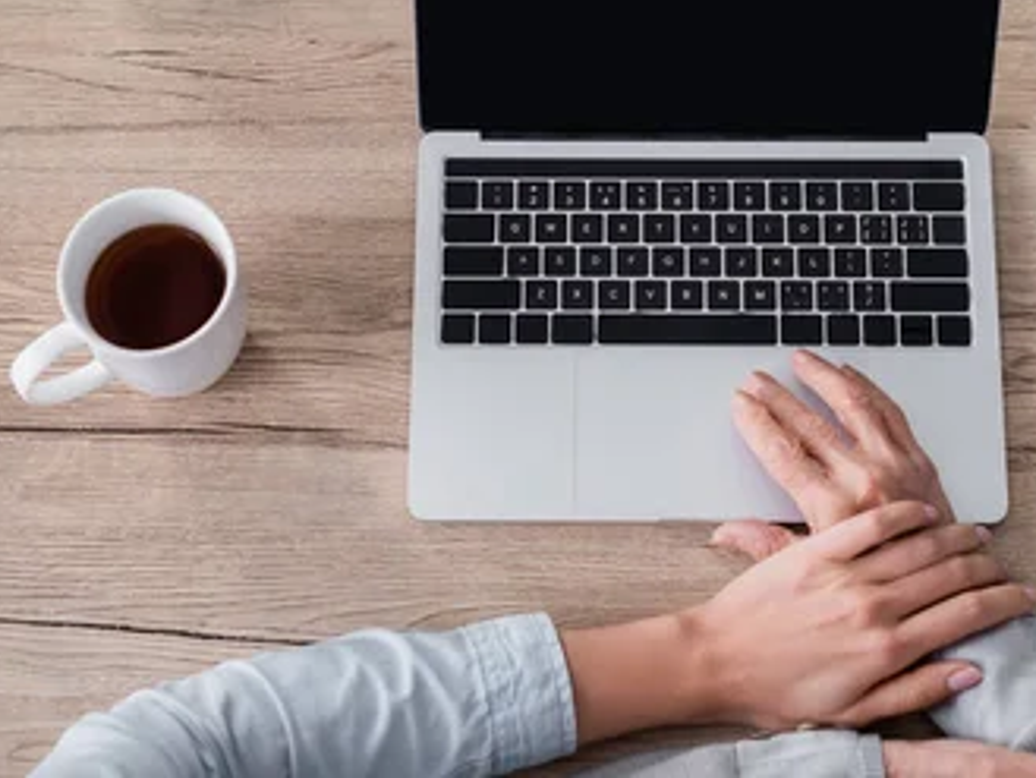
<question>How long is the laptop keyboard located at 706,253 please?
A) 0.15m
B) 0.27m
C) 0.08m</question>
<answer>B) 0.27m</answer>
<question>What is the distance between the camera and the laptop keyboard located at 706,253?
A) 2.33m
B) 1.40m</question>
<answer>B) 1.40m</answer>
